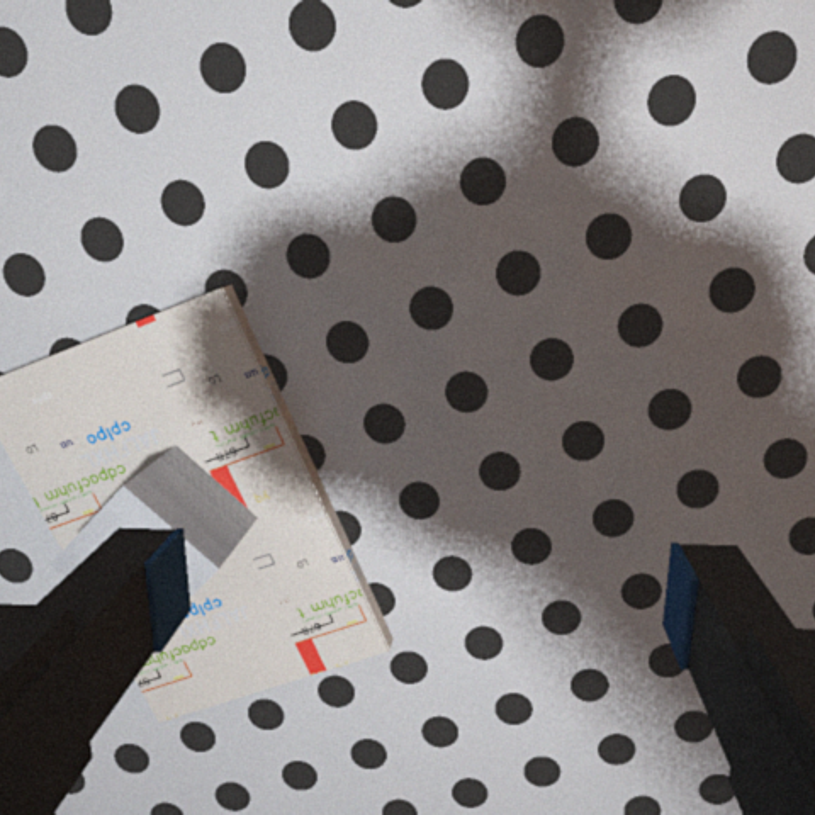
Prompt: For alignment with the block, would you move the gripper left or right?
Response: Left.

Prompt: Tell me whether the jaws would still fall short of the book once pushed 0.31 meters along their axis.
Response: Nope.

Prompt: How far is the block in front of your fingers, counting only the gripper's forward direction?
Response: 0.187 meters.

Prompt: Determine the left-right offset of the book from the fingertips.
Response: Left by 0.115 meters.

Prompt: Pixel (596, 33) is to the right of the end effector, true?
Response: Yep.

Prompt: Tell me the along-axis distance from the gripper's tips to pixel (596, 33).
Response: 0.242 meters.

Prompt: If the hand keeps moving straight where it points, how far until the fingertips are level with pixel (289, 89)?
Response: 0.245 meters.

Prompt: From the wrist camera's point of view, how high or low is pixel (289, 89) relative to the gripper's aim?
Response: Up by 0.121 meters.

